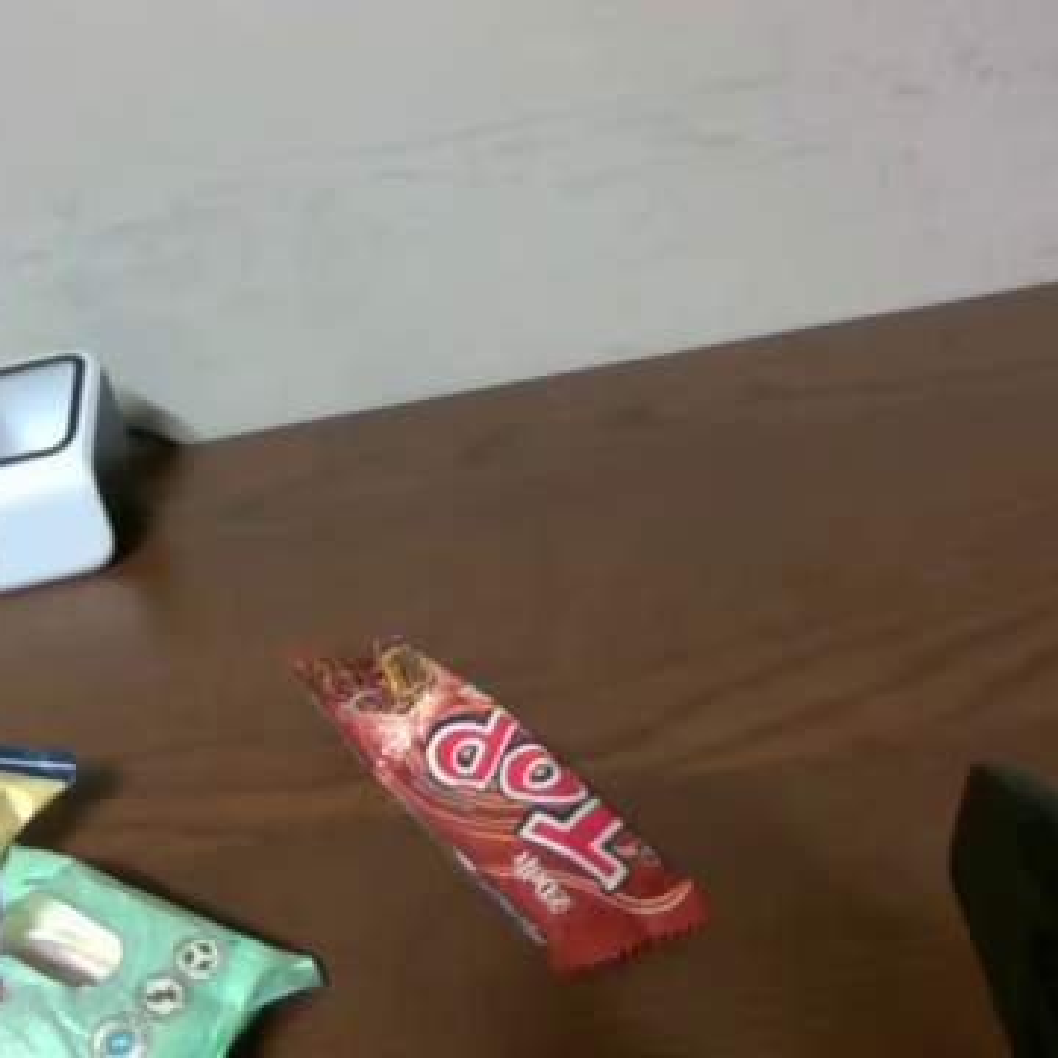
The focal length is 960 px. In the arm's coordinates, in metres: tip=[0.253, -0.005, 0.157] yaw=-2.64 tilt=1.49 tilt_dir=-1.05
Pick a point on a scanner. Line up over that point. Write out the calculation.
Scanner: pixel (33, 474)
Going straight down, the gripper lands: below the image
Offset right in the image ≈ -0.229 m
Offset up in the image ≈ 0.360 m
Image right, in the arm's axes = (cos(yaw), sin(yaw)) = (cos(-2.64), sin(-2.64)) = (-0.877, -0.481)
Image up, in the arm's axes = (-sin(yaw), cos(yaw)) = (0.481, -0.877)
Move = offset right · image right + offset up · image up = -0.229 · (-0.877, -0.481) + 0.360 · (0.481, -0.877) = (0.374, -0.206) m
Target = tip + move = (0.253, -0.005) + (0.374, -0.206) = (0.627, -0.211) m
Length of the move = √(0.374² + (-0.206)²) = 0.427 m
Lined up to begin with (within 0.02 m)? 0.427 ≥ 0.02, so no
